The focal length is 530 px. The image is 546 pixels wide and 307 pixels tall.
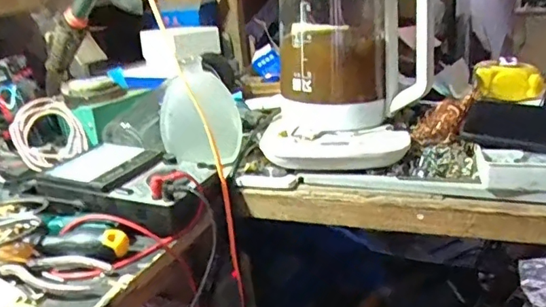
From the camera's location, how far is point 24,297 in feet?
1.44

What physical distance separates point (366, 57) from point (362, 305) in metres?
0.41

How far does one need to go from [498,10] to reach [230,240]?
2.12 meters

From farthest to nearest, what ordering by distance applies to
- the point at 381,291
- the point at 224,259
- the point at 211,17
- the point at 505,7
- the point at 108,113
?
the point at 505,7, the point at 211,17, the point at 381,291, the point at 108,113, the point at 224,259

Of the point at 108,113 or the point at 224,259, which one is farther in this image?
the point at 108,113

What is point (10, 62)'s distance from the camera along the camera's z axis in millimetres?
668

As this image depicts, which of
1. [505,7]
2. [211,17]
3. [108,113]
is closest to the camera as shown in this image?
[108,113]

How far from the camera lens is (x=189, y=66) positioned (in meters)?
0.63

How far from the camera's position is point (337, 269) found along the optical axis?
0.84 metres

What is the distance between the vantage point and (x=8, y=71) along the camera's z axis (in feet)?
2.18

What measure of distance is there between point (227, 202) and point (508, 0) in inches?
81.35

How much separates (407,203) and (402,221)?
0.78 inches

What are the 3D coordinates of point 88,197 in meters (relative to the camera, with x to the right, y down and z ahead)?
(-0.183, 0.044, 0.533)

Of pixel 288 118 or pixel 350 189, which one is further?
pixel 288 118

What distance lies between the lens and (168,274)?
1.806ft

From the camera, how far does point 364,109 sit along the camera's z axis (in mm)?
635

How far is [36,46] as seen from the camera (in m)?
0.78

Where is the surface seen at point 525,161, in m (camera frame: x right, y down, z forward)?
(0.241, 0.008, 0.506)

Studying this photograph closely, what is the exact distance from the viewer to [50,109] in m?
0.69

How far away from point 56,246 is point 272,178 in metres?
0.23

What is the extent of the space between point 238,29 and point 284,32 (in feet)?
1.62

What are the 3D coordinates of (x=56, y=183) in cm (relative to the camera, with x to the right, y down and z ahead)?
(-22.0, 3.0, 54.5)

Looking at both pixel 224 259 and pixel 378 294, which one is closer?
pixel 224 259
